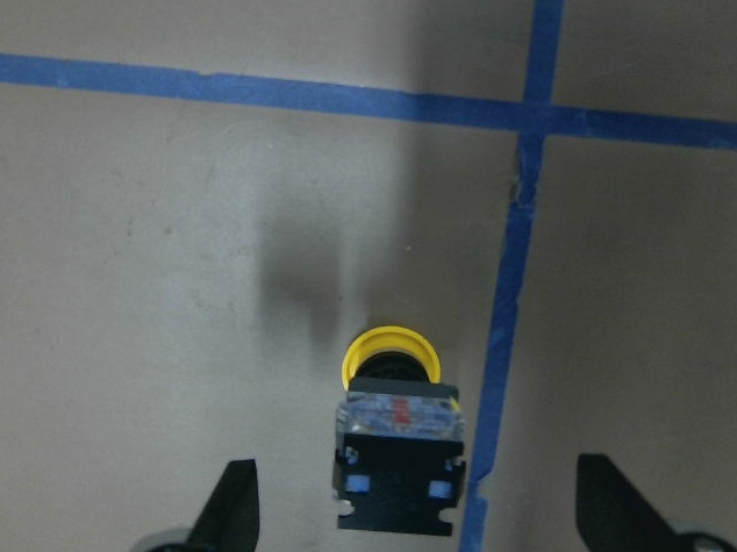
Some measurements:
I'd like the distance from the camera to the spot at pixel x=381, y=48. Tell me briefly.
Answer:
The depth is 188 mm.
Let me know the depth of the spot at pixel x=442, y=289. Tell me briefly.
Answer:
Around 210 mm.
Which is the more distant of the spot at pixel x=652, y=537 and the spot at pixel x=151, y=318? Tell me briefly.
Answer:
My answer is the spot at pixel x=151, y=318.
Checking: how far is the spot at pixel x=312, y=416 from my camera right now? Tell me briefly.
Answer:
The camera is 224 mm from the spot at pixel x=312, y=416.
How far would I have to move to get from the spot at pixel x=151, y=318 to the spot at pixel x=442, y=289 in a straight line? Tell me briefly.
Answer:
It's about 115 mm.
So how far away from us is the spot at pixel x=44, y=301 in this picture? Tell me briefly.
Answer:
The depth is 212 mm.
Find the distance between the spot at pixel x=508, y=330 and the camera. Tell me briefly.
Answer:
Roughly 214 mm from the viewpoint.
